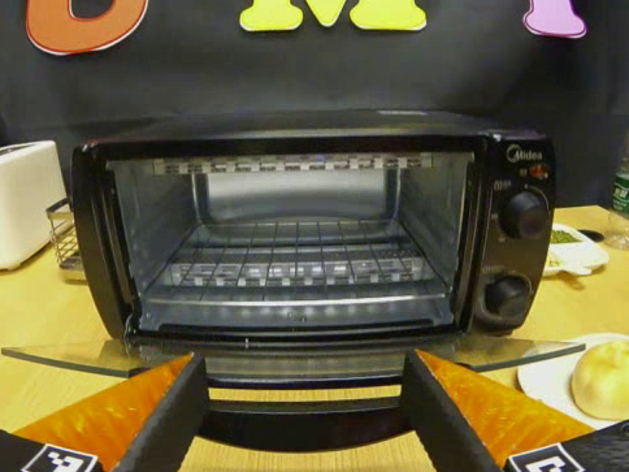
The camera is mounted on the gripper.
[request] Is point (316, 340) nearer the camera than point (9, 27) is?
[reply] yes
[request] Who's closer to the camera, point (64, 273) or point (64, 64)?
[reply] point (64, 273)
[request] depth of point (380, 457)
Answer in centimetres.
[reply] 20.9 centimetres
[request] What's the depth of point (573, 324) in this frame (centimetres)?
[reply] 31.4 centimetres
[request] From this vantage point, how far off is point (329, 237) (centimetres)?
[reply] 42.0 centimetres
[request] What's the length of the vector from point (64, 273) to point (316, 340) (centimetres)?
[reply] 31.1 centimetres
